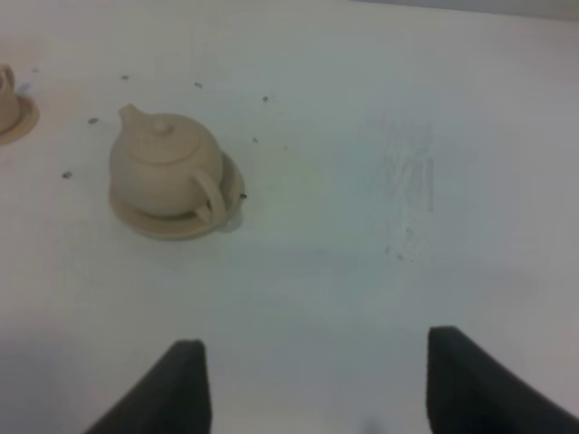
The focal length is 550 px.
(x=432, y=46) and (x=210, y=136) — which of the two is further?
(x=432, y=46)

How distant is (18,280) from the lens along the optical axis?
0.412 metres

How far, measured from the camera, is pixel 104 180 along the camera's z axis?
477 mm

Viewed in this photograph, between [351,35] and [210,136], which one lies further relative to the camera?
[351,35]

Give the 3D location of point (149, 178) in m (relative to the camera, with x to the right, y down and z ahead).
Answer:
(-0.104, -0.029, 0.407)

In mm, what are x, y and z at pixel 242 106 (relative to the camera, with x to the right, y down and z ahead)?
(-48, -110, 540)

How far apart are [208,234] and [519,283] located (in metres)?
0.243

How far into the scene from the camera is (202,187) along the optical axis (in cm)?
41.6

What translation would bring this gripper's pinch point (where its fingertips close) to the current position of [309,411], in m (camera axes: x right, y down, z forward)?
(0.009, 0.095, 0.236)

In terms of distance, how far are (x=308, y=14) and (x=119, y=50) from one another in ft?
0.710

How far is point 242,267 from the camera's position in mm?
423

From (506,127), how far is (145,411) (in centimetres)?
51.1

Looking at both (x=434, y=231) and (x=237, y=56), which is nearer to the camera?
(x=434, y=231)

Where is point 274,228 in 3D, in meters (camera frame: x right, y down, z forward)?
(-0.014, 0.008, 0.447)

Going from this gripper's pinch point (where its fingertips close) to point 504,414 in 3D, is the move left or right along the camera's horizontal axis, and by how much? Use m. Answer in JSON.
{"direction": "right", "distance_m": 0.029}

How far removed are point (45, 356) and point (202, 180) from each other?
0.161m

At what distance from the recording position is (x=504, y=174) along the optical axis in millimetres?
492

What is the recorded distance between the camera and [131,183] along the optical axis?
0.413 m

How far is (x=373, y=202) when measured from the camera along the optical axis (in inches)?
18.35

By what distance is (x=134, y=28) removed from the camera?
24.41 inches

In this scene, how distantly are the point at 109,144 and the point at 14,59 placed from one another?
0.574 ft

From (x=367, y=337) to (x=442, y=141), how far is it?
0.719 feet

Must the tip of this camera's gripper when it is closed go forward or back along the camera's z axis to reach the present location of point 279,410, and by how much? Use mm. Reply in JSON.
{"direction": "forward", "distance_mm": 236}

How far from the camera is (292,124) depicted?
525 mm

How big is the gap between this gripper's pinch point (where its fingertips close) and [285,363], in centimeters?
26.5
